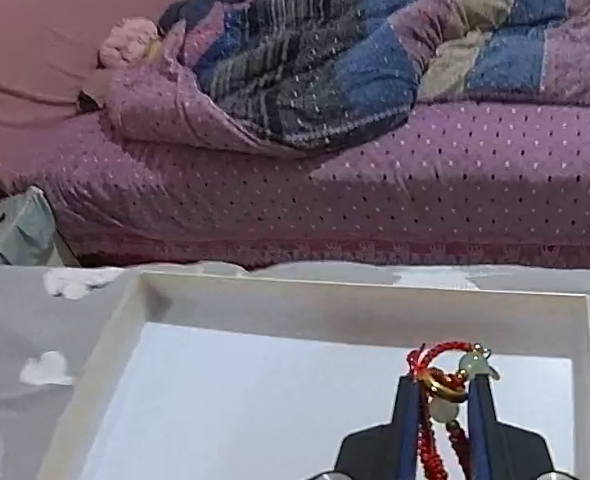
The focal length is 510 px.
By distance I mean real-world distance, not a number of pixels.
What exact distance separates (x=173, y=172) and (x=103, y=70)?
0.789 m

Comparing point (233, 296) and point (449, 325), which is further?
point (233, 296)

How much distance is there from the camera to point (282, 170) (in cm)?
103.3

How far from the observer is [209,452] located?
0.297 m

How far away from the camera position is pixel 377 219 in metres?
1.009

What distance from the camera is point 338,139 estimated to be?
3.223 ft

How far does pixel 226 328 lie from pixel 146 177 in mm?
927

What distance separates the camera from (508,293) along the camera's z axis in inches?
10.83

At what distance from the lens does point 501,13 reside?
1.110 meters

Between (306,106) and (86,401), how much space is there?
0.823 meters

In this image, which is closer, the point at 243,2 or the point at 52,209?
the point at 52,209

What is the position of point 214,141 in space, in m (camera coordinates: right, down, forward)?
(-0.177, -0.206, 1.058)

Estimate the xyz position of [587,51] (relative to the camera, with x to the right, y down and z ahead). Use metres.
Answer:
(0.626, -0.439, 0.935)

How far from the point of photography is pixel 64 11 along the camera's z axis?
1.591 m

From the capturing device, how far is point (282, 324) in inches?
13.55

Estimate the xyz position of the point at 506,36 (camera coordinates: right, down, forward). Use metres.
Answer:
(0.488, -0.506, 1.080)

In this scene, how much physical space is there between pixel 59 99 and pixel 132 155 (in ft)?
1.989

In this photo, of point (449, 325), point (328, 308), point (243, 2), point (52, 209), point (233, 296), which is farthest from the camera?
point (243, 2)

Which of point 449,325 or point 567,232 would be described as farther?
point 567,232

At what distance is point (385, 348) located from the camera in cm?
31.2

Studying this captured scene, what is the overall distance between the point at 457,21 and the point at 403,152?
43.2 cm

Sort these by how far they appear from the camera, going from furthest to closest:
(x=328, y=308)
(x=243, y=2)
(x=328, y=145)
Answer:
(x=243, y=2) > (x=328, y=145) > (x=328, y=308)

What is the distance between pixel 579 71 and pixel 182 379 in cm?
95.7
